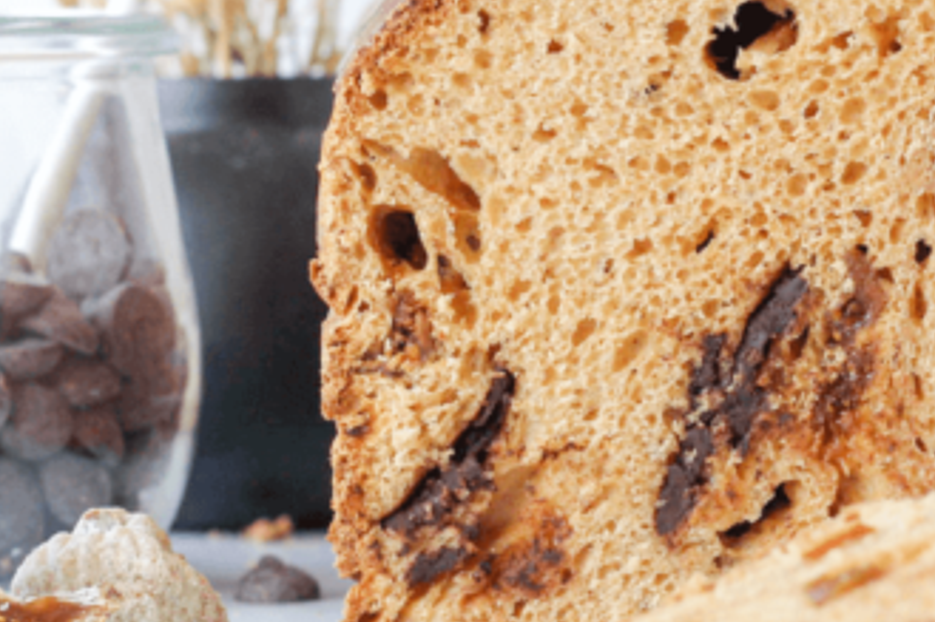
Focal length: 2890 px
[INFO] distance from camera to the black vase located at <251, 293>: 22 in
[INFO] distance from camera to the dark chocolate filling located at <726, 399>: 18 in
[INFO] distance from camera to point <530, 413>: 18 in
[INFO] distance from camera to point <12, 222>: 20 in
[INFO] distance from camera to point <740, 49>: 18 in
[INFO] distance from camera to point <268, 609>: 20 in
